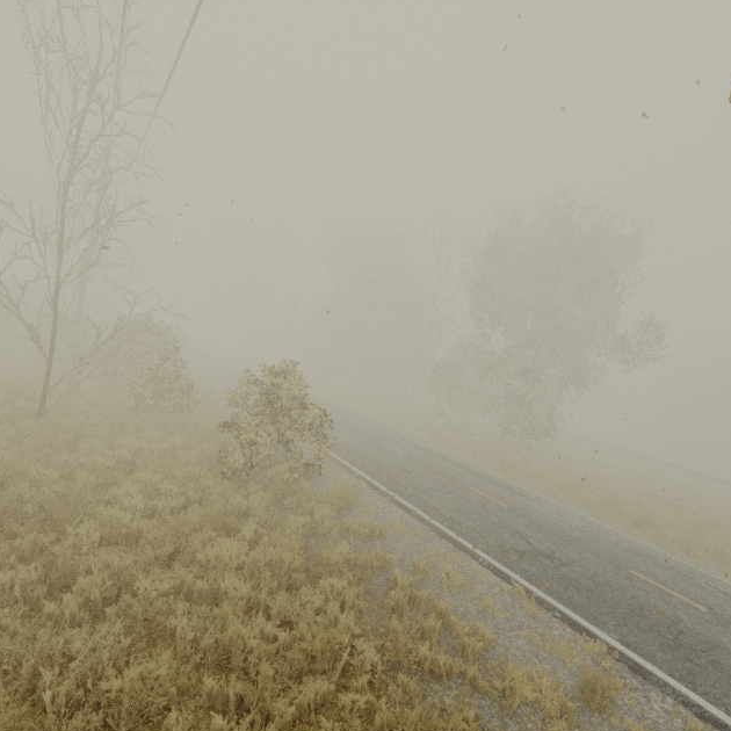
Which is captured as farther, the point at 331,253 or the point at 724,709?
the point at 331,253

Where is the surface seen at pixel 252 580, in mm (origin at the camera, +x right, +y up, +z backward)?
(-1865, -3552, -6131)

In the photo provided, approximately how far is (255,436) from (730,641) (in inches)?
429

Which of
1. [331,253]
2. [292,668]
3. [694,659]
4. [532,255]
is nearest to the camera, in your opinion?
[292,668]

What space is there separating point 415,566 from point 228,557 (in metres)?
3.75

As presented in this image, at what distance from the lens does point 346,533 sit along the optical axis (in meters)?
8.48

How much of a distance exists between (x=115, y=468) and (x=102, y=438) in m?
1.08

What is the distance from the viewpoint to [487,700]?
16.2ft

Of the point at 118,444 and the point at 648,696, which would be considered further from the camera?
the point at 118,444

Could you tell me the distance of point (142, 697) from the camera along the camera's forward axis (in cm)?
387

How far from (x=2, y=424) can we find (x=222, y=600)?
8.36 metres

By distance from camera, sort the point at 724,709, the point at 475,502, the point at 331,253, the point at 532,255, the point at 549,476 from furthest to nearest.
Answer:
1. the point at 331,253
2. the point at 532,255
3. the point at 549,476
4. the point at 475,502
5. the point at 724,709

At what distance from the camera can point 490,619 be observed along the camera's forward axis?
6585 mm

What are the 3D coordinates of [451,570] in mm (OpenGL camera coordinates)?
(1833, -4334, -7834)

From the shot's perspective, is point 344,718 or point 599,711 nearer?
point 344,718

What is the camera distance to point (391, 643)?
5193 millimetres

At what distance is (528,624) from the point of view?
672cm

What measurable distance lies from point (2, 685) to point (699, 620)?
38.3 ft

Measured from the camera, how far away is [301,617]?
17.7ft

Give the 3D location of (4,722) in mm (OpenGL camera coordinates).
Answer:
(-3168, -3128, -3268)

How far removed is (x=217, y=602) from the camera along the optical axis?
5.76m
